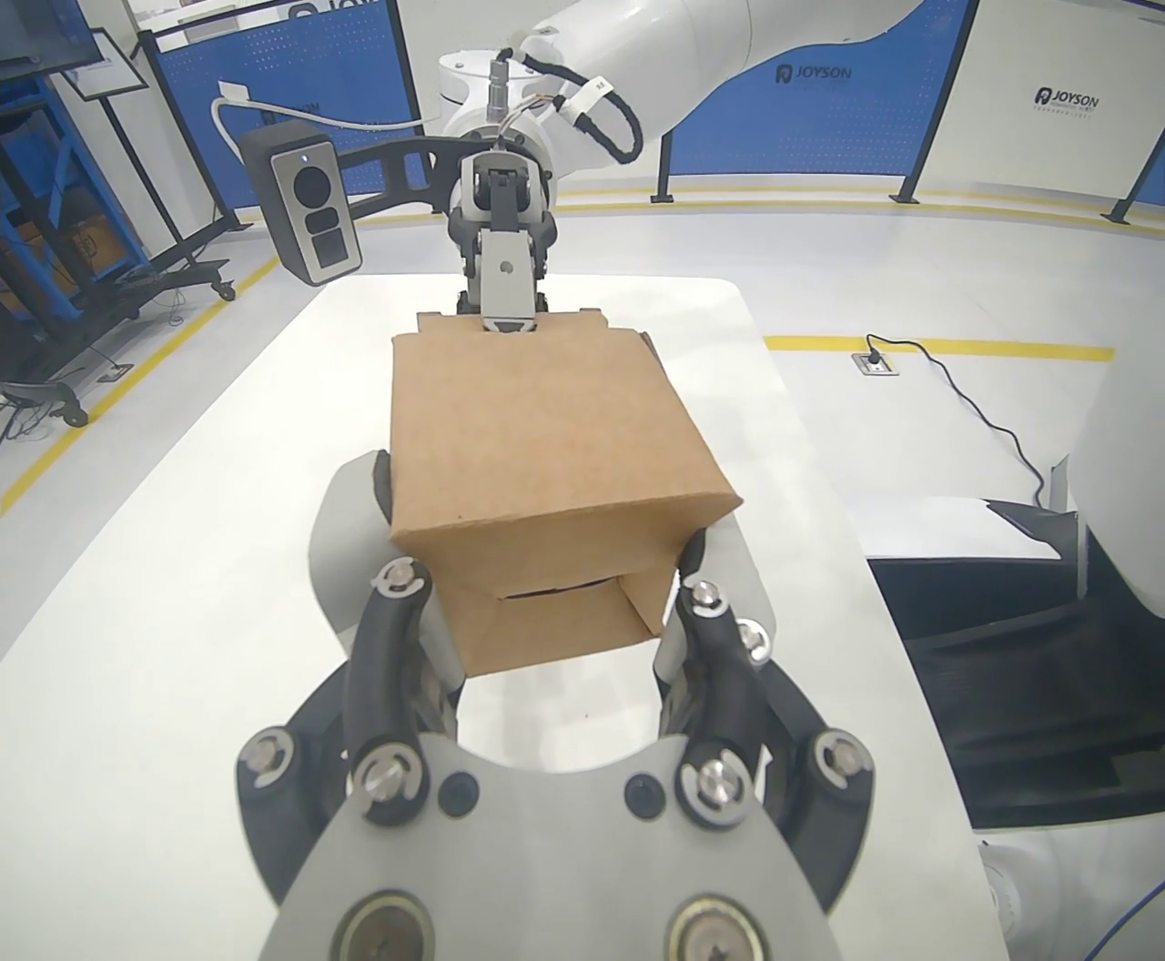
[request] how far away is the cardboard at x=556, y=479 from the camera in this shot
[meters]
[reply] 0.111
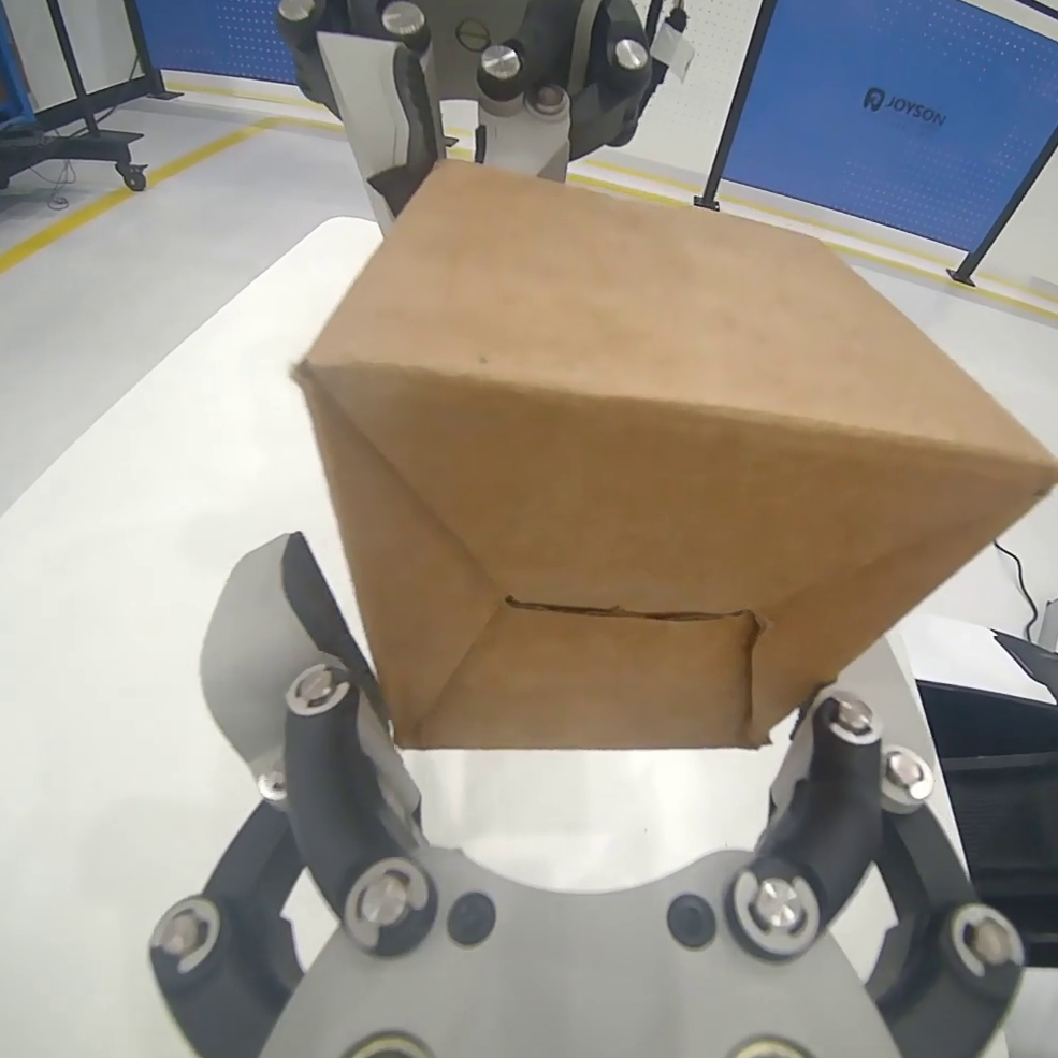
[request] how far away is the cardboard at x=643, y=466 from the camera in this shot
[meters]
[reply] 0.056
